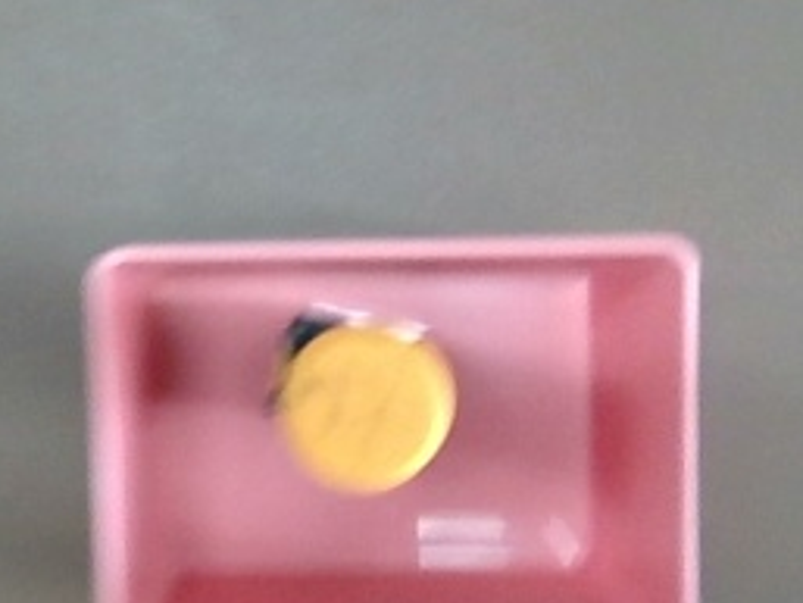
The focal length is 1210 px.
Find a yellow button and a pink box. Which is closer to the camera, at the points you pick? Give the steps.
Yellow button: pixel (367, 392), depth ≈ 27.9 cm
Pink box: pixel (532, 560), depth ≈ 36.1 cm
Compare the depths: 27.9 < 36.1
Closer: yellow button
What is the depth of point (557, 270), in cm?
35.5
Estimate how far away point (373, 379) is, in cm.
27.9
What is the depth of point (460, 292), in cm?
35.7
